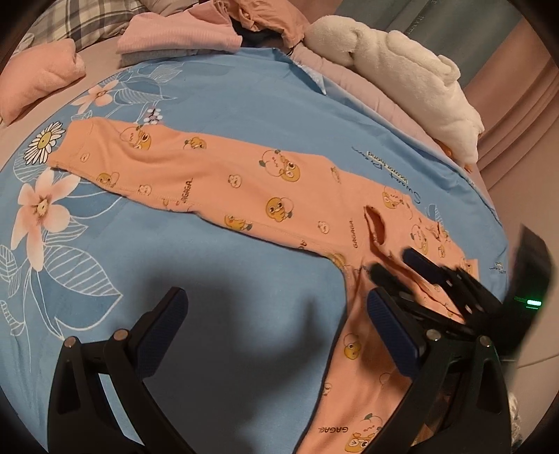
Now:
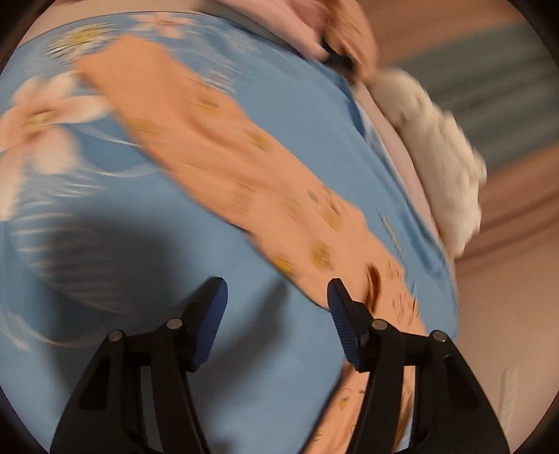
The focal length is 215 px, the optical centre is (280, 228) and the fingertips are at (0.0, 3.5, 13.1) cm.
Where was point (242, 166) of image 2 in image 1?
[180, 168]
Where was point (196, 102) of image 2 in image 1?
[137, 142]
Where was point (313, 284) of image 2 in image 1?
[277, 231]
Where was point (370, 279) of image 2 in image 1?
[370, 218]
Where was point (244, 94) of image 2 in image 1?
[179, 113]
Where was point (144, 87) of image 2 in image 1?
[97, 152]
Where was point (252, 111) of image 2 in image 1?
[190, 124]
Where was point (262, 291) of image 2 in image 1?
[223, 250]
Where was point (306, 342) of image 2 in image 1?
[284, 288]
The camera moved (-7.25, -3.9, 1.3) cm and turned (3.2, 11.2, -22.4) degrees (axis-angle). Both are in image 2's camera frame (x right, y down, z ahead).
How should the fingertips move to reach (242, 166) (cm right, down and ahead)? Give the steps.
In image 1: (180, 168)
Lens distortion: too large to triangulate
Depth ≈ 15.8 cm
Right of the camera = (x - centre x) × depth / focal length = (242 - 280) × 15.8 / 215 = -2.8 cm
Down from the camera = (y - centre y) × depth / focal length = (166 - 228) × 15.8 / 215 = -4.6 cm
Offset = (right, down, depth) - fingertips = (-2.8, -4.6, 15.8) - (0.0, 3.5, 13.1) = (-2.8, -8.1, 2.7) cm
Is that point where the fingertips would close? no
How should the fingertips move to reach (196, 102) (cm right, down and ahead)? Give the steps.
In image 1: (137, 142)
Lens distortion: too large to triangulate
Depth ≈ 14.1 cm
Right of the camera ≈ -6.7 cm
Down from the camera ≈ -10.1 cm
Offset = (right, down, depth) - fingertips = (-6.7, -10.1, 14.1) - (0.0, 3.5, 13.1) = (-6.7, -13.6, 1.0) cm
Is that point where the fingertips would close? no
